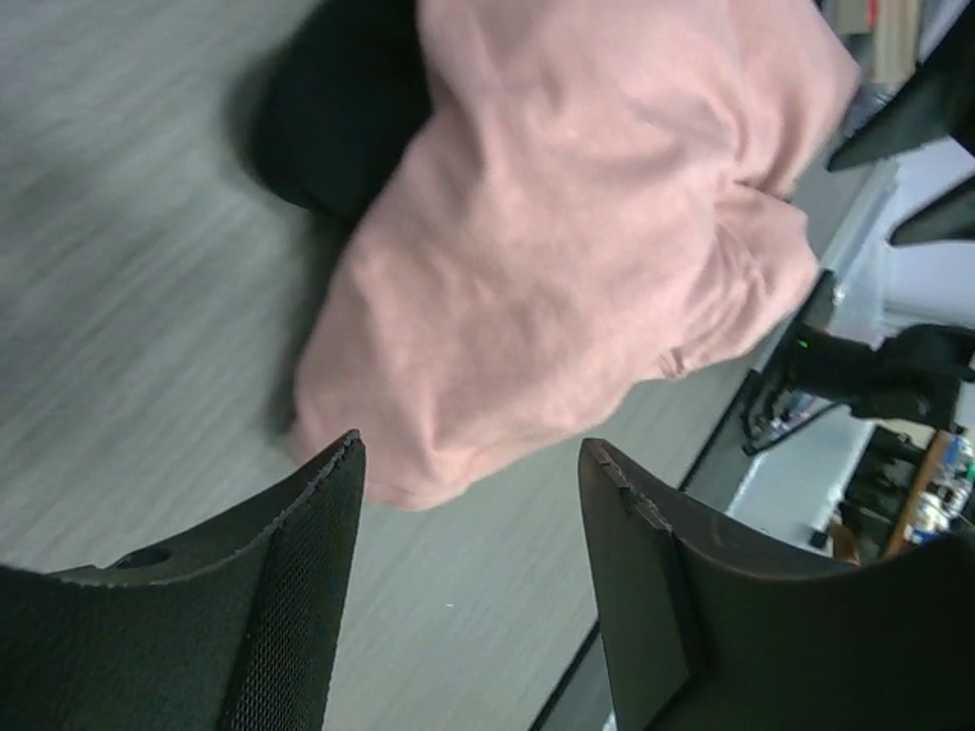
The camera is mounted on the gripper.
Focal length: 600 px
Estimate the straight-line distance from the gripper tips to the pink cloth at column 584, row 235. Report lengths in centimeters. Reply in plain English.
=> About 8.6cm straight-line.
